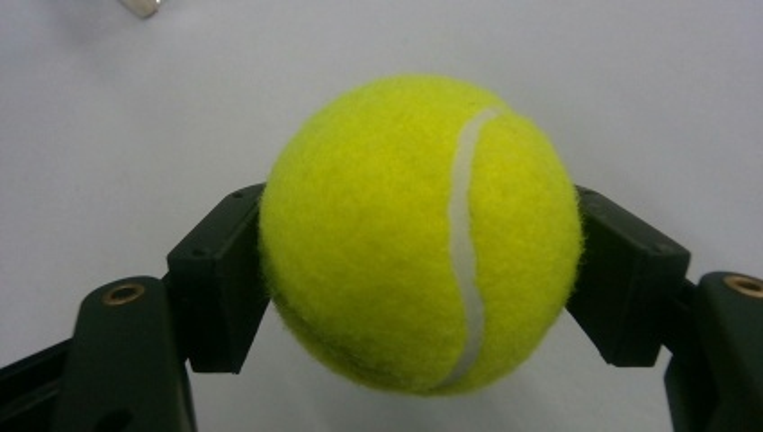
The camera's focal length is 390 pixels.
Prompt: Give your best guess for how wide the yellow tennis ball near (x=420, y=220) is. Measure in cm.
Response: 6.2 centimetres

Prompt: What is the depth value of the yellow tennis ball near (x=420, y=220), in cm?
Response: 6.2 centimetres

